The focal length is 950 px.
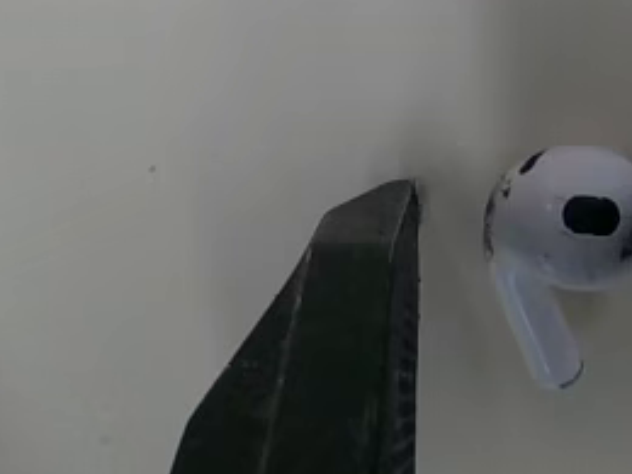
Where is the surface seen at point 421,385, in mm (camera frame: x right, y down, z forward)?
(12, 16, 109)

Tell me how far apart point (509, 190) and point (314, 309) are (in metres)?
0.03

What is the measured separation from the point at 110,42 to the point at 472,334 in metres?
0.05

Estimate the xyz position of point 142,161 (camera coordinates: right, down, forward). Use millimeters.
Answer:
(-18, -8, 104)

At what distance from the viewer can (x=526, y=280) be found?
10.2cm

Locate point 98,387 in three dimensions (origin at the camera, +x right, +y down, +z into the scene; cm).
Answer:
(-2.5, 1.7, 11.8)

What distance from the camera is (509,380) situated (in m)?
0.11

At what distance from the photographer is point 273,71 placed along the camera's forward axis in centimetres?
9.8

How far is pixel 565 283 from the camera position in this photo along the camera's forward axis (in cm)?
10.0

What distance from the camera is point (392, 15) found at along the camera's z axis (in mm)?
94

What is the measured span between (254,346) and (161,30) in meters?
0.04

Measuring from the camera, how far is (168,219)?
0.352 feet

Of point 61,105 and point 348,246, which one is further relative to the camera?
point 61,105

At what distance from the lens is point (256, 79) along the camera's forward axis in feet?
0.32

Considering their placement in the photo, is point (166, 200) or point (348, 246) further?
point (166, 200)

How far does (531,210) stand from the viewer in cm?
9.8

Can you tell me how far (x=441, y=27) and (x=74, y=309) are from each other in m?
0.05

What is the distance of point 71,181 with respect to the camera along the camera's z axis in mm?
107

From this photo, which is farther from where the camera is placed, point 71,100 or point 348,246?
point 71,100

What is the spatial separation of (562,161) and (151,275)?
47mm

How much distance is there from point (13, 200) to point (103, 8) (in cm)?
2.5
